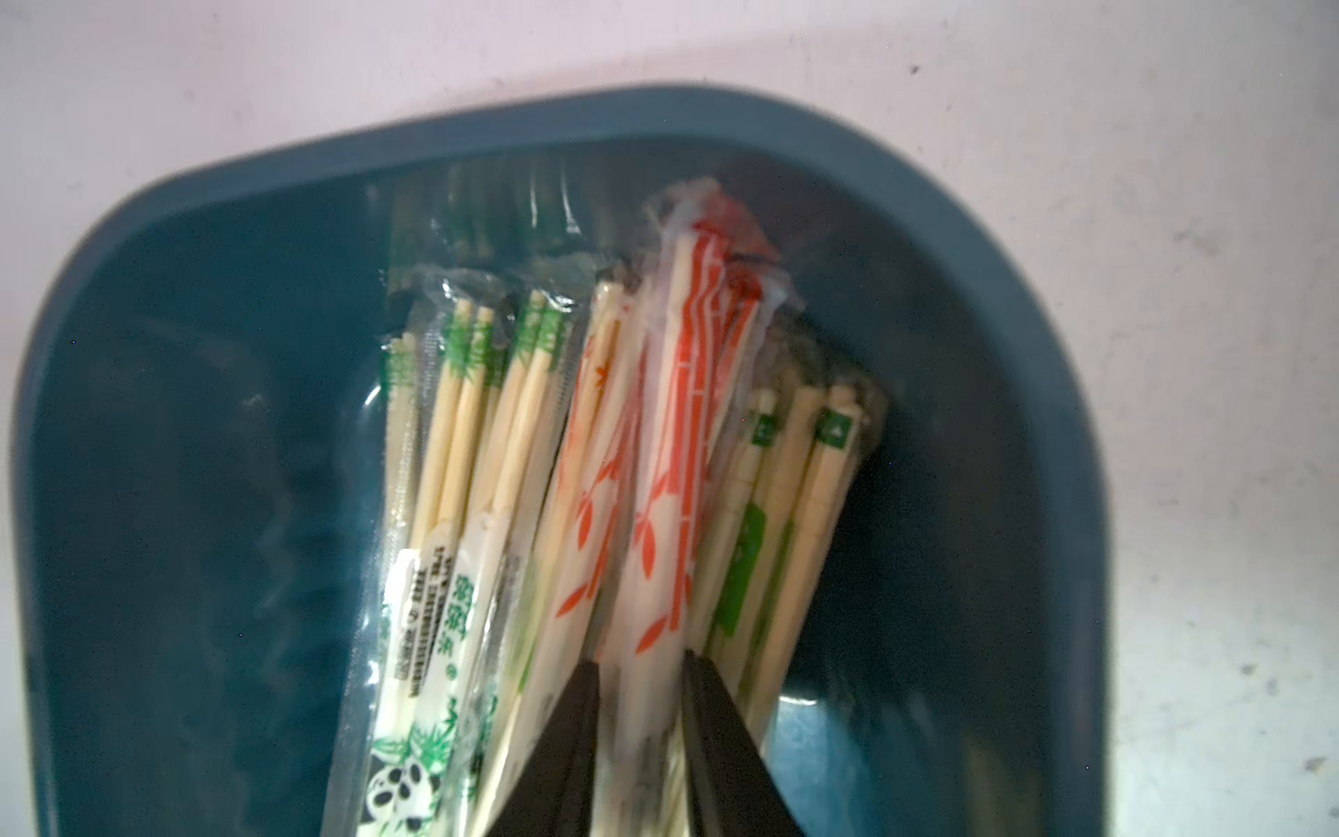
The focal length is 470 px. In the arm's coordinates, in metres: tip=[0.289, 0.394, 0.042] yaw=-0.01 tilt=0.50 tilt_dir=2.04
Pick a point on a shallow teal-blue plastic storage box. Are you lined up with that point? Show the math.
Shallow teal-blue plastic storage box: pixel (197, 483)
Going straight down, the gripper lands at: (654, 685)
Offset right in the image ≈ -0.108 m
Offset up in the image ≈ 0.035 m
Image right, in the arm's axes = (cos(yaw), sin(yaw)) = (cos(-0.01), sin(-0.01)) = (1.000, -0.010)
Image up, in the arm's axes = (-sin(yaw), cos(yaw)) = (0.010, 1.000)
Move = offset right × image right + offset up × image up = -0.108 × (1.000, -0.010) + 0.035 × (0.010, 1.000) = (-0.108, 0.036) m
Goal = tip + move = (0.289, 0.394) + (-0.108, 0.036) = (0.181, 0.430) m
Distance to move = √((-0.108)² + 0.036²) = 0.114 m
Lined up (within 0.02 m)? 0.114 ≥ 0.02, so no
